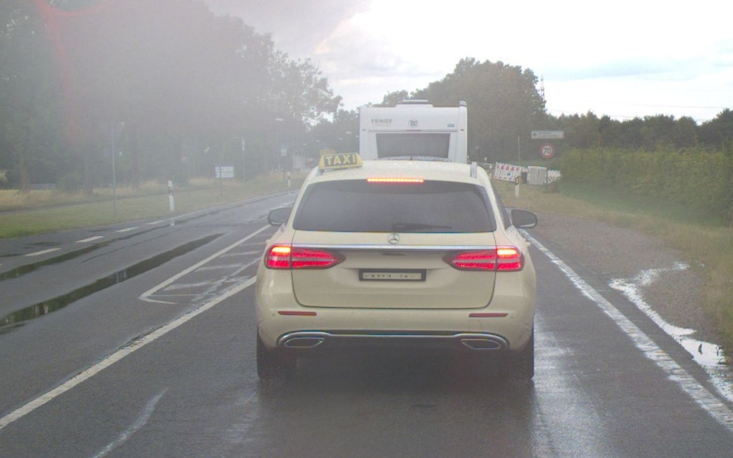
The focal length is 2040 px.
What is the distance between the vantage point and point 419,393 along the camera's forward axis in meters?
12.6

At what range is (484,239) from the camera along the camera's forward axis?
493 inches

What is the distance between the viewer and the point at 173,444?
35.6ft

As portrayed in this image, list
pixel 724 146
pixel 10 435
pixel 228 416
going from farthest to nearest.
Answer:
pixel 724 146, pixel 228 416, pixel 10 435

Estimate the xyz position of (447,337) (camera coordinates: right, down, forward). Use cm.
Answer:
(49, 66, 1239)

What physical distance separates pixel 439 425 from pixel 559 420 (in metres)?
0.74

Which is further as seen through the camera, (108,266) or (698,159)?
(698,159)

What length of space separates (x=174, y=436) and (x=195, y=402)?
1.48 m

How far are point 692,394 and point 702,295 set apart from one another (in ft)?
28.9

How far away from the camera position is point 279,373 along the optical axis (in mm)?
12492

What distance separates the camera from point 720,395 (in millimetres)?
12603

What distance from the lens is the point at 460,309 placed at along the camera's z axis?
12510 millimetres

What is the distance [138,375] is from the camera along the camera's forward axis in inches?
548

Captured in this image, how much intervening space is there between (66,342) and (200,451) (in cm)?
636

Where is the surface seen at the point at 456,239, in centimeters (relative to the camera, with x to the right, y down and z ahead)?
(55, 6, 1254)

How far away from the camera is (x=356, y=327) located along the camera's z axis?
12460mm

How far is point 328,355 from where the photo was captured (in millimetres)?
12494

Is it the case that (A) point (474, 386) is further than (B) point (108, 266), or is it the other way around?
(B) point (108, 266)

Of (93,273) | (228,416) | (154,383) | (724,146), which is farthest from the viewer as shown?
(724,146)

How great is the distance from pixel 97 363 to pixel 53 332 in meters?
2.89

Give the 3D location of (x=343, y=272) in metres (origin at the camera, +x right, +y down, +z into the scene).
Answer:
(-0.14, 0.26, 12.55)

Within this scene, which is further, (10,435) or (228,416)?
(228,416)

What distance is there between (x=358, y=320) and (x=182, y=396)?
1.23 m
